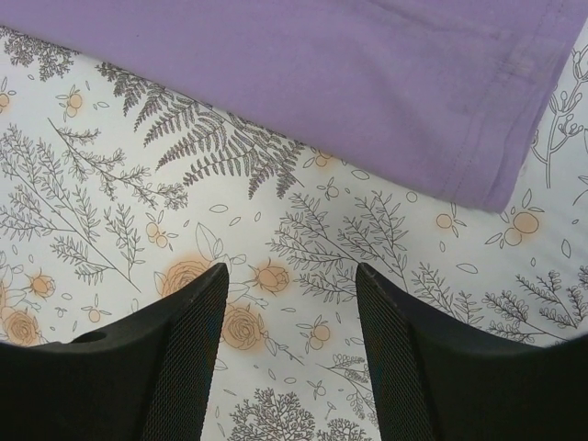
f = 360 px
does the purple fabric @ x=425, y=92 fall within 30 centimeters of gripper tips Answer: Yes
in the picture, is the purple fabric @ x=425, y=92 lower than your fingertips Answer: No
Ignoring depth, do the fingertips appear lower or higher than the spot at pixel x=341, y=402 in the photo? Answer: Higher
